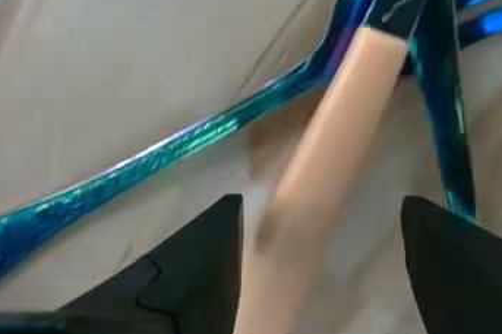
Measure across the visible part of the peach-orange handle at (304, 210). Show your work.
Physical size ~ 1.5 cm
Edges: (271, 197), (333, 222)
Size in the image = sqrt((333 - 271)**2 + (222 - 197)**2) = 67 px
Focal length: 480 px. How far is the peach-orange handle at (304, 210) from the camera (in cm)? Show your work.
Distance from the camera = focal length * physical size / size in the image = 480 * 1.5 / 67 = 10.7 cm
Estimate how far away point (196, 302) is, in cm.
6.7
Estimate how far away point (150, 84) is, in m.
0.112
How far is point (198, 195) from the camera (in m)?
0.123
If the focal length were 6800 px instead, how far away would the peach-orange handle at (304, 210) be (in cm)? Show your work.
Distance from the camera = focal length * physical size / size in the image = 6800 * 1.5 / 67 = 152.2 cm
